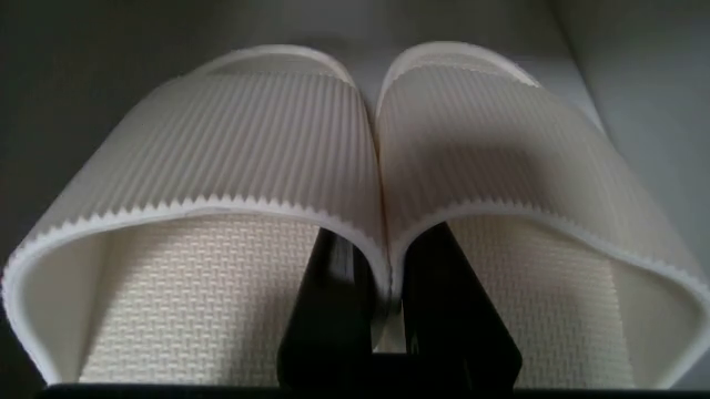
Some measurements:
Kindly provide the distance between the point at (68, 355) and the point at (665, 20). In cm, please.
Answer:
Approximately 26.9 cm
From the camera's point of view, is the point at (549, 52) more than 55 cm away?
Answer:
No
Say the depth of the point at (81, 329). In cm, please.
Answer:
Approximately 11.2 cm
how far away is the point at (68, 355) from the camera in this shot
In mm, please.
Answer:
Approximately 103 mm
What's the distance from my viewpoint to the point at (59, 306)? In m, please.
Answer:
Approximately 0.103 m
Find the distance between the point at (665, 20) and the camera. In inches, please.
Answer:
Approximately 6.6 in
